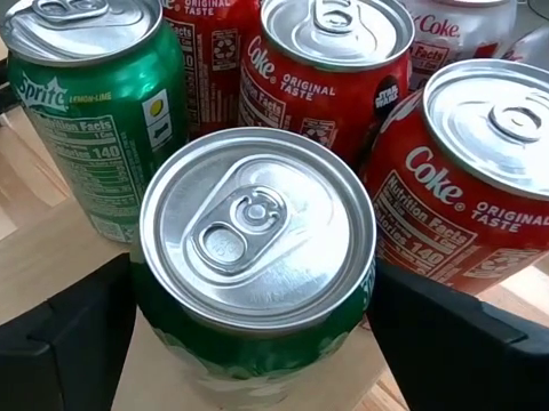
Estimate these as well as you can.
Robot, how far are your fingertips from the green Sprite can?
1: 5.1 centimeters
2: 7.6 centimeters
2
